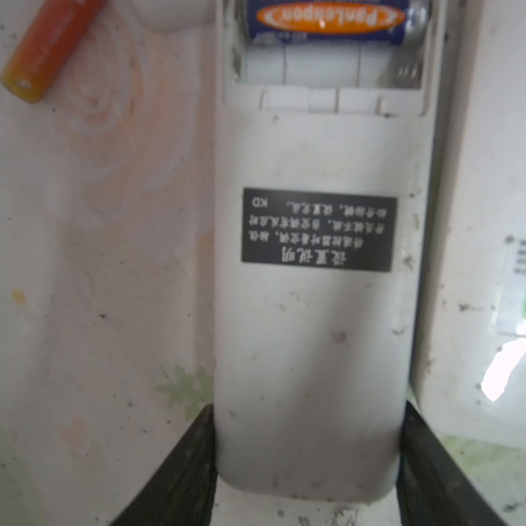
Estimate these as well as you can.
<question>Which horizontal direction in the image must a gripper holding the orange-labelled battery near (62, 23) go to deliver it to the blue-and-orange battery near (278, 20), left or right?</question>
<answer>right</answer>
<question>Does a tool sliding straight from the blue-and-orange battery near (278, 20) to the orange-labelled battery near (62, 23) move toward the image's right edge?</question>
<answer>no</answer>
